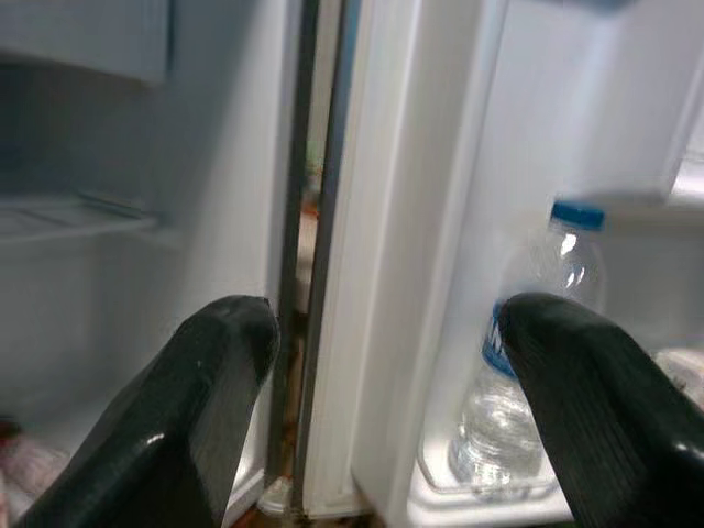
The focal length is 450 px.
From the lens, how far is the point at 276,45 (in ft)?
0.90

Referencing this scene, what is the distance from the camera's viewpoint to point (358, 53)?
260 millimetres

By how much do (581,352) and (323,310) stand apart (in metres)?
0.24

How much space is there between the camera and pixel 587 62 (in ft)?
0.91

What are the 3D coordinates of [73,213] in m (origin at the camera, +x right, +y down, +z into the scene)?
(-0.198, -0.034, 0.312)

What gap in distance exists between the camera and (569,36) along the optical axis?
27.0cm

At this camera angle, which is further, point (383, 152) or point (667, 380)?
point (383, 152)

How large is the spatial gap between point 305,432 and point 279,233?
0.15 m

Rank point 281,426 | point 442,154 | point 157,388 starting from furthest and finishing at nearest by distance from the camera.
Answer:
point 281,426 → point 442,154 → point 157,388

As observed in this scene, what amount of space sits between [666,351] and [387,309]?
0.864ft

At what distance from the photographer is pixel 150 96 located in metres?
0.32

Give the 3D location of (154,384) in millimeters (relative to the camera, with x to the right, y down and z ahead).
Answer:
(-28, 17, 63)

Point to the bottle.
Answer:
(496,424)

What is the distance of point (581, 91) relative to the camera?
281 millimetres

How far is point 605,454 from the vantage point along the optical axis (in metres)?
0.07

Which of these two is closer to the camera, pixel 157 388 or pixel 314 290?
pixel 157 388

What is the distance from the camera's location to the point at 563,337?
0.248 feet

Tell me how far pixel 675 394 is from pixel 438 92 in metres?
0.21
